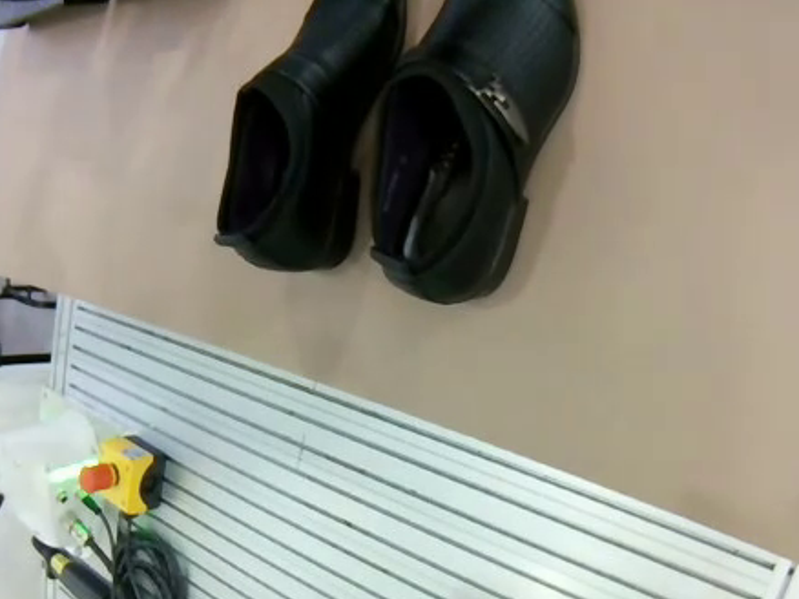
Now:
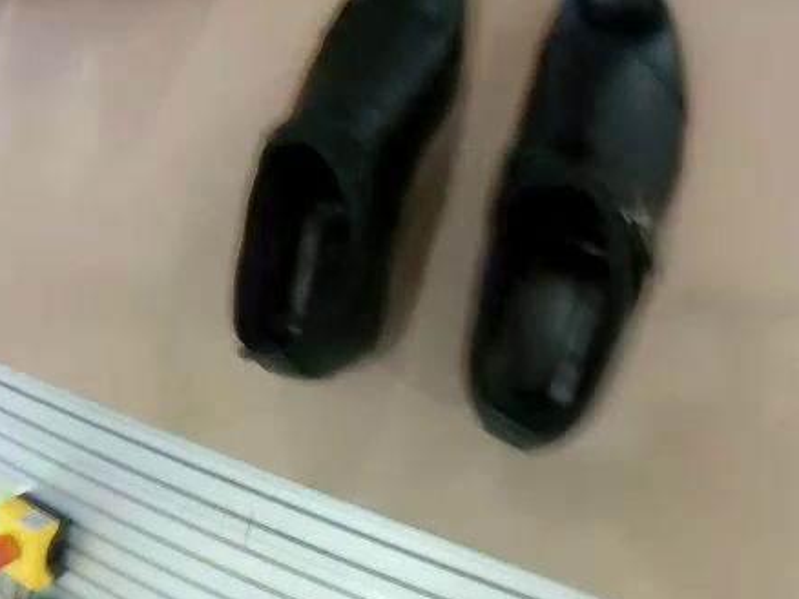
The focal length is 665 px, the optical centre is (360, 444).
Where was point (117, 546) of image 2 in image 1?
[203, 478]
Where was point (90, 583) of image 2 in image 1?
[180, 512]
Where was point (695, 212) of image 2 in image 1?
[595, 104]
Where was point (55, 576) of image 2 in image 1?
[150, 505]
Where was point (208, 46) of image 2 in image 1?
[238, 45]
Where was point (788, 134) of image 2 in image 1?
[674, 22]
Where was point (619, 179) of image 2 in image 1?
[472, 70]
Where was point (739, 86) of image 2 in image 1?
out of view
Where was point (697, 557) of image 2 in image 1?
[634, 421]
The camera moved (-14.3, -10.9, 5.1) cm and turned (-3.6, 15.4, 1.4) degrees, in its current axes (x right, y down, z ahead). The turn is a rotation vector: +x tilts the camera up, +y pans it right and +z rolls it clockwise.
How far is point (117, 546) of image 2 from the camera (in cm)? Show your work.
Match in image 1: (203, 478)
Lens distortion: too large to triangulate
Depth by eye ≈ 67.8 cm
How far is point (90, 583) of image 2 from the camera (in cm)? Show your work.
Match in image 1: (180, 512)
Lens distortion: too large to triangulate
Depth by eye ≈ 70.5 cm
